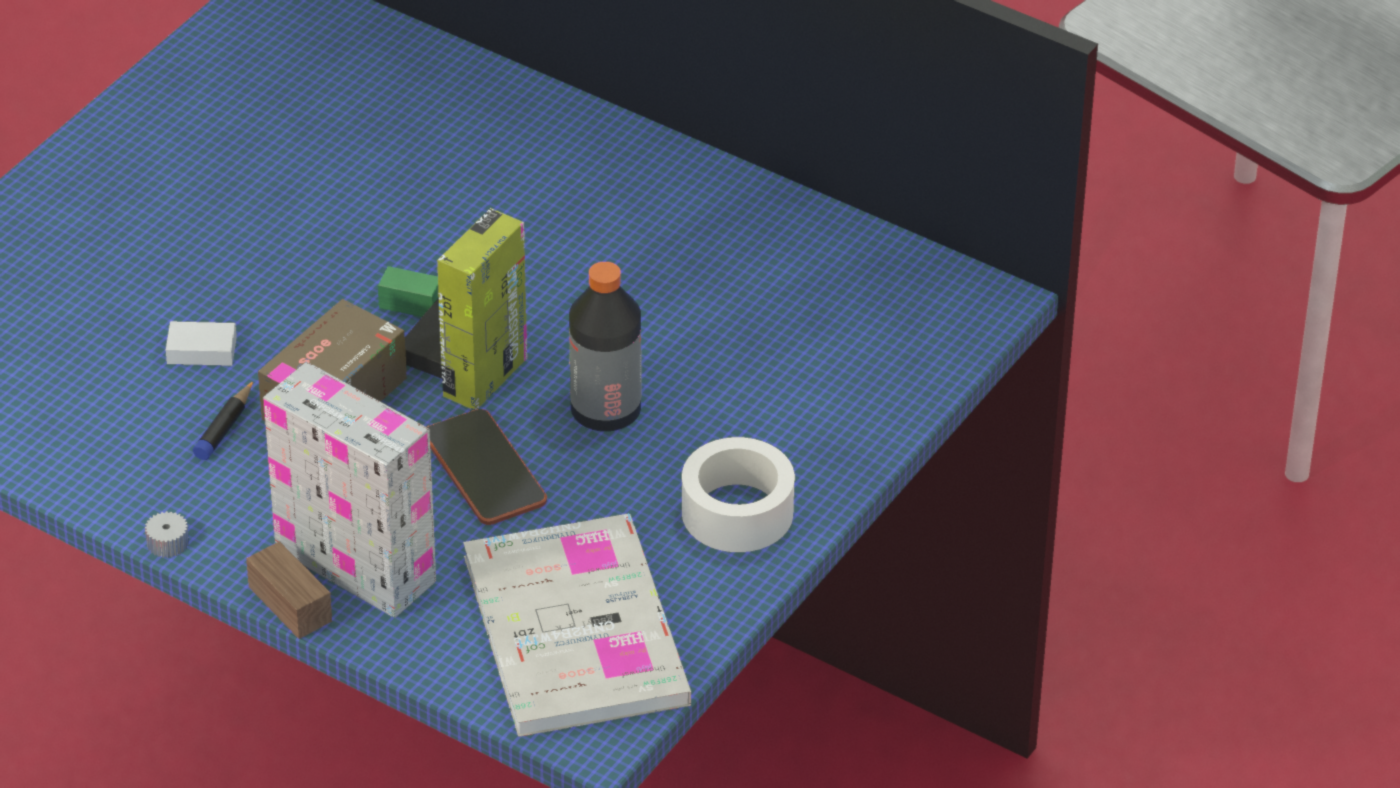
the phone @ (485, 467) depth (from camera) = 4.36 m
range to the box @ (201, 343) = 4.47 m
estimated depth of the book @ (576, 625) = 4.20 m
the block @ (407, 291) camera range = 4.51 m
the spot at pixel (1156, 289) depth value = 5.60 m
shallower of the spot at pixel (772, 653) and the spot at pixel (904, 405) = the spot at pixel (904, 405)
